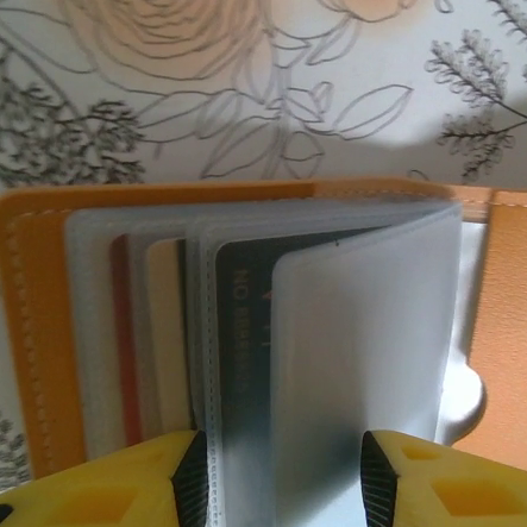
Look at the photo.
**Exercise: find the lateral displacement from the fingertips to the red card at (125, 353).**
Maybe 3 cm to the left.

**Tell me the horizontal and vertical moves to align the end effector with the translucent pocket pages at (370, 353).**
About 2 cm to the right and 2 cm up.

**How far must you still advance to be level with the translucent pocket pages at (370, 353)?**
1 cm more.

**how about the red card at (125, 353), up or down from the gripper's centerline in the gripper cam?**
Up, as the camera sees it.

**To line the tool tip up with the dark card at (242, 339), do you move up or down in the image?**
Looks like up.

